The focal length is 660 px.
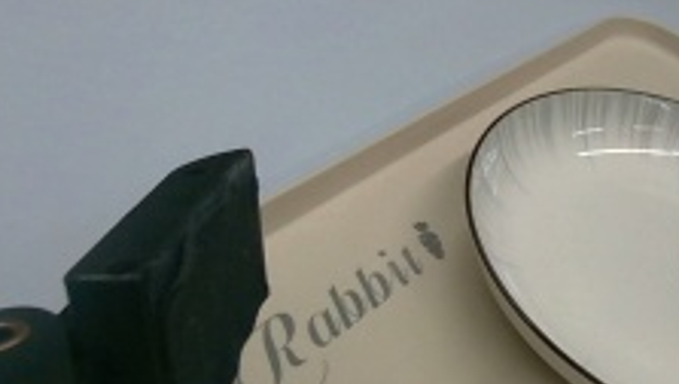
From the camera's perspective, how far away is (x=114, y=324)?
7.0cm

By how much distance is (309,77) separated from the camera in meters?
0.34

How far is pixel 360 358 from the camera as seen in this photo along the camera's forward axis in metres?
0.22

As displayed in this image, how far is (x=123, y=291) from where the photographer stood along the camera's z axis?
0.07m

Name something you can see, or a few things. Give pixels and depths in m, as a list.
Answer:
- plate (613, 233): 0.276 m

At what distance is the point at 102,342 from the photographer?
0.232 ft

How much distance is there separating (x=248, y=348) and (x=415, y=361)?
2.17 inches

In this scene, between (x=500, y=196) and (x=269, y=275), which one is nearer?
(x=269, y=275)

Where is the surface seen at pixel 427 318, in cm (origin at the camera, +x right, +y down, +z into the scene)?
(3.2, 4.5, 23.2)

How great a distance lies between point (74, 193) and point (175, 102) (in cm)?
6.7

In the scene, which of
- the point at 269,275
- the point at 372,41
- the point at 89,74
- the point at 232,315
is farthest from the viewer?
the point at 372,41

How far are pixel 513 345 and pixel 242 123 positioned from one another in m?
0.15

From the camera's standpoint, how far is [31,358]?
6.7cm

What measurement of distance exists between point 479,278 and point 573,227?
58mm

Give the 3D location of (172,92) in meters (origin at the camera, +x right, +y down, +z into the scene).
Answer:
(-0.074, -0.044, 0.312)

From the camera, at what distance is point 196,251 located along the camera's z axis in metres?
0.08

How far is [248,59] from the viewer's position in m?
0.34

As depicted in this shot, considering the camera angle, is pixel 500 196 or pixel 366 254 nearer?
pixel 366 254
